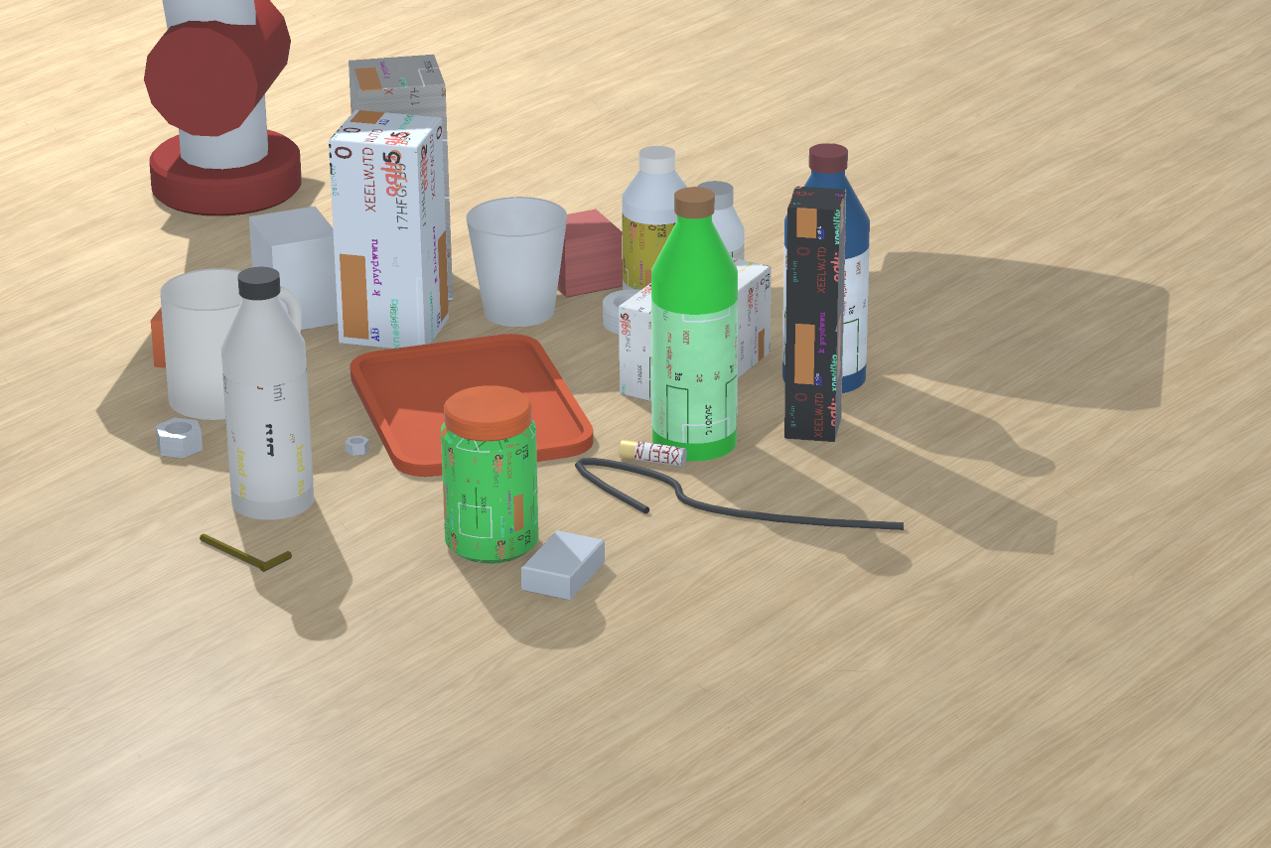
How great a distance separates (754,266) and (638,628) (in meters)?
0.454

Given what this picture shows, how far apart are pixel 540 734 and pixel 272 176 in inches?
36.09

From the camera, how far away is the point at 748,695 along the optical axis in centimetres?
228.3

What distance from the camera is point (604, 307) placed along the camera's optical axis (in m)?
2.793

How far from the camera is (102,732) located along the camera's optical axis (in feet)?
7.375

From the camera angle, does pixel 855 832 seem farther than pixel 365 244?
No

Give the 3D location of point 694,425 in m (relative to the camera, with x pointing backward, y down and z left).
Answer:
(-2.573, 0.001, -0.045)

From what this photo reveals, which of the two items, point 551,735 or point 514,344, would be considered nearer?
point 551,735

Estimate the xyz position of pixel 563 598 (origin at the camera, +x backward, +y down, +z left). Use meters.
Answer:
(-2.399, 0.123, 0.051)

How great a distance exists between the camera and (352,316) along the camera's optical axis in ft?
9.063

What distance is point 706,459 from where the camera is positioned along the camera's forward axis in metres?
2.588

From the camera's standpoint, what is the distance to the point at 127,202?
3043mm

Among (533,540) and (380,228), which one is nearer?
(533,540)

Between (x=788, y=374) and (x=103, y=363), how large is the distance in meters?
0.566

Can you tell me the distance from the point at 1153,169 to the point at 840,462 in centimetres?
65.2

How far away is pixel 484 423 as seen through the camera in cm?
239.4

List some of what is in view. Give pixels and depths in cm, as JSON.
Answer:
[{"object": "block", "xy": [563, 565], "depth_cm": 240.3}]

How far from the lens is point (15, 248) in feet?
9.687
